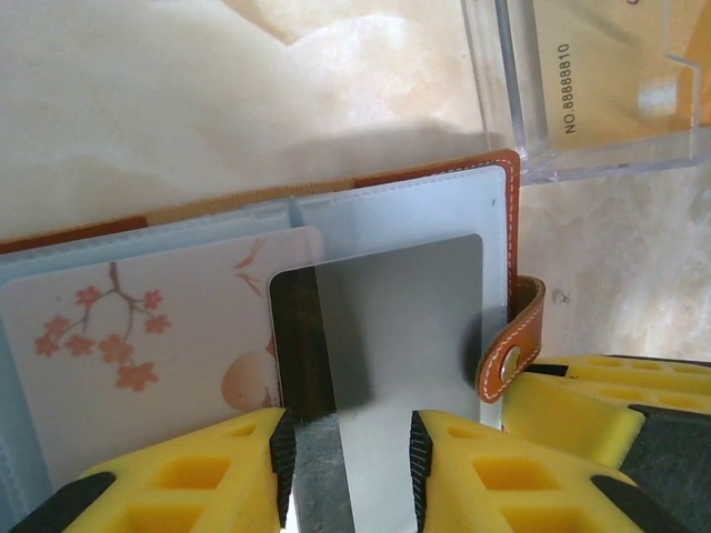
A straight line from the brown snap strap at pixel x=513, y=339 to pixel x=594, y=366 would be 4.6cm long.
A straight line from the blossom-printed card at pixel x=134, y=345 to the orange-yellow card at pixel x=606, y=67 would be 13.5cm long.
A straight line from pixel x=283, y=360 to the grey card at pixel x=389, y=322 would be 2.6cm long.
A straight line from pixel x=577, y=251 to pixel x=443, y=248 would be 9.7cm long.
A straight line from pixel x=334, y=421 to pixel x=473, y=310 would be 4.5cm long.
